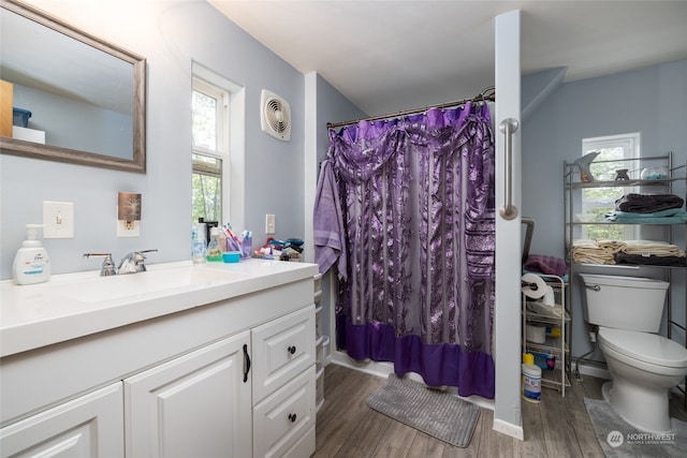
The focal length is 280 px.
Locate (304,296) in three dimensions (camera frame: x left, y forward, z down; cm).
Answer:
(19, 130, 32)

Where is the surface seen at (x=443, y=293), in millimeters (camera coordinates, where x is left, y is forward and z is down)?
(-683, 1881, 438)

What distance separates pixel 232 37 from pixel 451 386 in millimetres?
2593

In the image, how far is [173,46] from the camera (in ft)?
4.22

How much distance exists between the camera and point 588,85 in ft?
7.10

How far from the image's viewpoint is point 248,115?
169 centimetres

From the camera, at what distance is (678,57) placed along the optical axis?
1887 millimetres

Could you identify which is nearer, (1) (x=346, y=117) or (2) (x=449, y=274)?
(2) (x=449, y=274)

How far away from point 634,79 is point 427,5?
1793 millimetres

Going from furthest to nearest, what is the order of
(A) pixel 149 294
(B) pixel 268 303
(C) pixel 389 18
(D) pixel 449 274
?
(D) pixel 449 274
(C) pixel 389 18
(B) pixel 268 303
(A) pixel 149 294

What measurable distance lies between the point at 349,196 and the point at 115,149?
144 cm

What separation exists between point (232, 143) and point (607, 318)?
2831 millimetres

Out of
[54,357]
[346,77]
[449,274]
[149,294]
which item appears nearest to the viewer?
[54,357]

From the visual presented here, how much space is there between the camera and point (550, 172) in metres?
2.25

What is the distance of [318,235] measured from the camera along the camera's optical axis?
2.07 meters

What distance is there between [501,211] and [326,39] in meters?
1.50

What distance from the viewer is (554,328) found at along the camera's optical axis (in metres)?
2.10

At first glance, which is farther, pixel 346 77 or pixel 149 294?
pixel 346 77

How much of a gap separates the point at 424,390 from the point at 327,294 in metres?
0.98

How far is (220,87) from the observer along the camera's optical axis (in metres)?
1.63

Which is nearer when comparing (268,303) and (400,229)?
(268,303)

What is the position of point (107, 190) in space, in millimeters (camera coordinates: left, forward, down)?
(911, 1068, -149)

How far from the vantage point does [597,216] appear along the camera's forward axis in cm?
217
